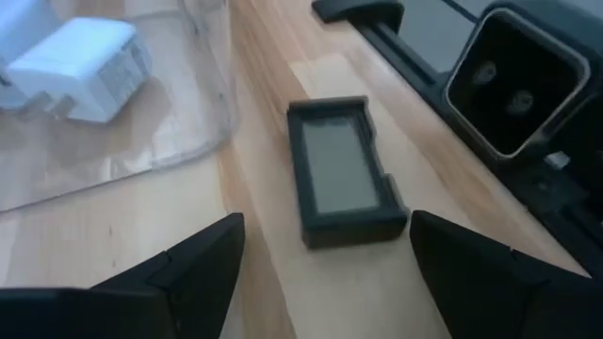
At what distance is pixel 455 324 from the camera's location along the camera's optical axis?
82 mm

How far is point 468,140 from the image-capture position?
14.2cm

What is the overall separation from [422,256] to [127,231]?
11.1 centimetres

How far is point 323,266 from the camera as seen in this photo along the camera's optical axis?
0.368 ft

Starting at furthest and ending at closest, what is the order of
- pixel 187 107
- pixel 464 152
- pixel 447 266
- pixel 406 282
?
pixel 187 107 > pixel 464 152 > pixel 406 282 > pixel 447 266

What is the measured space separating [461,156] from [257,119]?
0.101 metres

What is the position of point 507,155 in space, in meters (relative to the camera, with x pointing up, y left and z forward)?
(0.007, -0.085, 0.126)

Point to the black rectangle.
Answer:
[343,173]

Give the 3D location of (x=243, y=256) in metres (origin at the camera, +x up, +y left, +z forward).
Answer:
(-0.032, 0.023, 0.115)

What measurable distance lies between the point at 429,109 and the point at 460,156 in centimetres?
3.3

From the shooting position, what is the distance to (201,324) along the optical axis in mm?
72

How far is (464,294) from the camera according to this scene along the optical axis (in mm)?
77

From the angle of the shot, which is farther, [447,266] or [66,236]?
[66,236]

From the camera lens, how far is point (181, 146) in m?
0.148

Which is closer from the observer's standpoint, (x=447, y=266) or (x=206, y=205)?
(x=447, y=266)

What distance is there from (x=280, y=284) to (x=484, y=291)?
6.5cm

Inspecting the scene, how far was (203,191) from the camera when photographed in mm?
132

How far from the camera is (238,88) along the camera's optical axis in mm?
173
